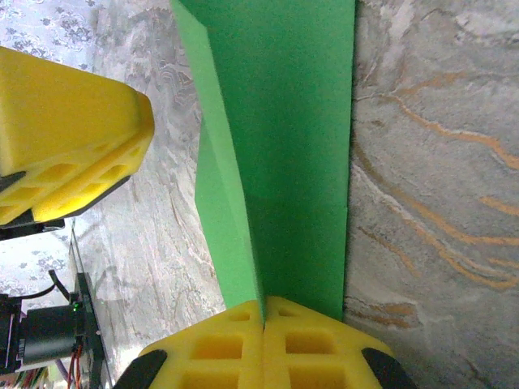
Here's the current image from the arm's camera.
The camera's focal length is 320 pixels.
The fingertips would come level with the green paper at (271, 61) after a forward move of 3.6cm.
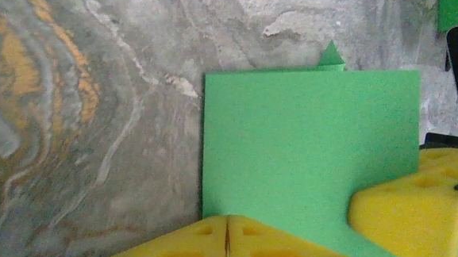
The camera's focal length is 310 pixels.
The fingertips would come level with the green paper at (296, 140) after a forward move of 1.8cm.
